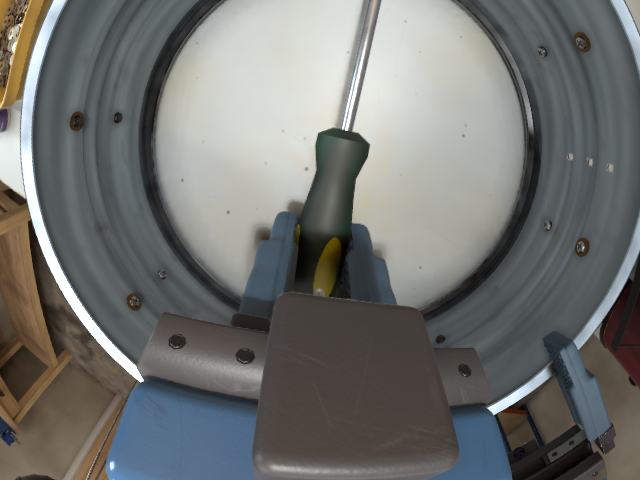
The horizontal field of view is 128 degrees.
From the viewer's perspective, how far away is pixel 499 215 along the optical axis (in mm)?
229

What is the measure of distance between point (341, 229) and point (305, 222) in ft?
0.057

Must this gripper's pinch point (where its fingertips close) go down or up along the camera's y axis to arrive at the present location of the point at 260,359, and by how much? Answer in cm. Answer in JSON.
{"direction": "down", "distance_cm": 2.9}

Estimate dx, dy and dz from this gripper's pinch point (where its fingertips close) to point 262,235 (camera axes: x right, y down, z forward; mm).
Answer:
(-51, -3, 94)

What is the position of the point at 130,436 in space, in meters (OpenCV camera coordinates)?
(-0.038, 0.039, 0.039)

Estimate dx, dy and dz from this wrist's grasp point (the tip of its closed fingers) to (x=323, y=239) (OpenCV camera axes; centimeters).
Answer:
(0.2, 0.0, -2.4)

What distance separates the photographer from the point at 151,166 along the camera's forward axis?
0.755ft

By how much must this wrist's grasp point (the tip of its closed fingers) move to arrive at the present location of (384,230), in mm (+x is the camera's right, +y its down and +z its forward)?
(56, -8, 84)

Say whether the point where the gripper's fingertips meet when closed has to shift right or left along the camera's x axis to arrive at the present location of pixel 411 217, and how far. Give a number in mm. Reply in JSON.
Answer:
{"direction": "right", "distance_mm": 79}

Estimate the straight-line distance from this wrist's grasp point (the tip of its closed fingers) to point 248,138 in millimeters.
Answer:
118

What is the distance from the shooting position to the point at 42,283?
133.9 centimetres

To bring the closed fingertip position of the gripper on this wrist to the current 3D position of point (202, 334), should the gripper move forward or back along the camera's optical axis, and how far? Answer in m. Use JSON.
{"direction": "back", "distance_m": 0.092}

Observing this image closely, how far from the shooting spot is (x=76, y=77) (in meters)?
0.112

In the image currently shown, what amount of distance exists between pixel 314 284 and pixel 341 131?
7.4cm

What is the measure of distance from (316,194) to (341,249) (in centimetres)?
2.9

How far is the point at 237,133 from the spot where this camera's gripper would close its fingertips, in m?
0.125

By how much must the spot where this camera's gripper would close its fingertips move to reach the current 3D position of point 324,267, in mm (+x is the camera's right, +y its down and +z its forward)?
(3, 14, -20)

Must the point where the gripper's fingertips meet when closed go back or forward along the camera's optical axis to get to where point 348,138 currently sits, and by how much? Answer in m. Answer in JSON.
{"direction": "back", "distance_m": 0.040}

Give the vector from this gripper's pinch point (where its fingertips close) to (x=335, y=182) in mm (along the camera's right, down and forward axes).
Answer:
(8, -25, -31)

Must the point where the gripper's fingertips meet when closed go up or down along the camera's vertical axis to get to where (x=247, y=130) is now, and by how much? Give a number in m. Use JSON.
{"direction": "up", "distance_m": 0.089}
